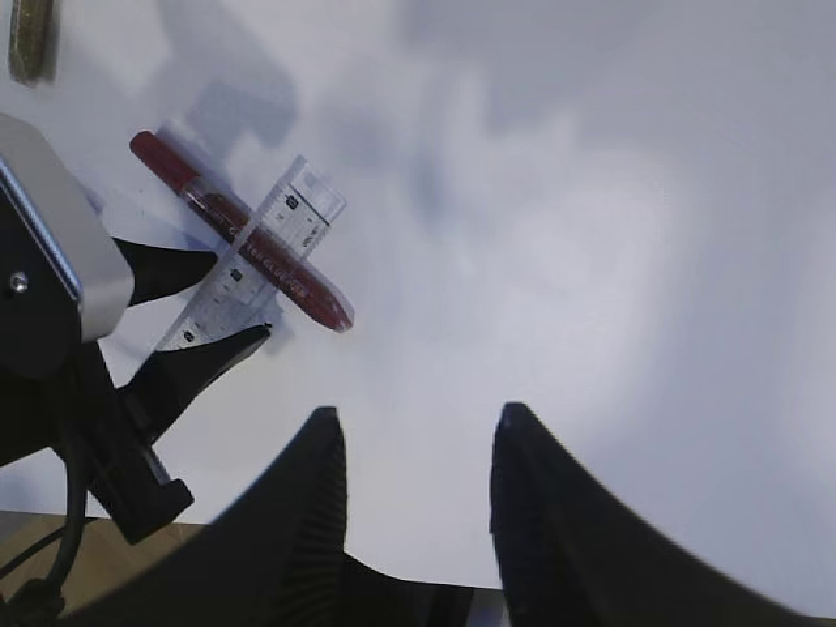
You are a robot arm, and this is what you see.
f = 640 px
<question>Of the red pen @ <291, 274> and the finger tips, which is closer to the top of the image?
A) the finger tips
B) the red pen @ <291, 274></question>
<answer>B</answer>
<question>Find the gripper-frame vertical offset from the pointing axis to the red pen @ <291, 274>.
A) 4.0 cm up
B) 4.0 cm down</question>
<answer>B</answer>
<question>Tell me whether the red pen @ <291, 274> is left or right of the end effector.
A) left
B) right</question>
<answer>A</answer>
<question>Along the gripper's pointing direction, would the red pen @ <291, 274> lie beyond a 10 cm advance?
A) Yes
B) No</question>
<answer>A</answer>
